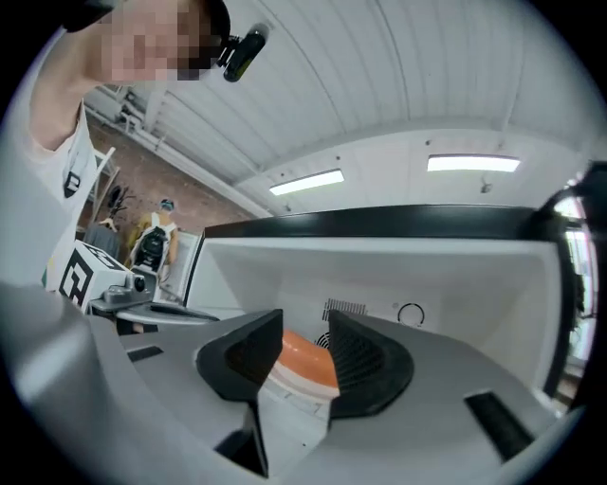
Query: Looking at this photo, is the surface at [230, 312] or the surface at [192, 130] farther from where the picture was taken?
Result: The surface at [192, 130]
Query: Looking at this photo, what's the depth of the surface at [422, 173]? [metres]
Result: 1.63 m
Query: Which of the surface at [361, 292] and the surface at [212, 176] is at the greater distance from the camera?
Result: The surface at [212, 176]
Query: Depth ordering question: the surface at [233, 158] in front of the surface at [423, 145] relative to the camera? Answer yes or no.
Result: No
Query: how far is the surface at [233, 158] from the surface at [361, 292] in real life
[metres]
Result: 2.73 m
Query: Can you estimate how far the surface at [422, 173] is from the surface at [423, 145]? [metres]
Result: 0.53 m
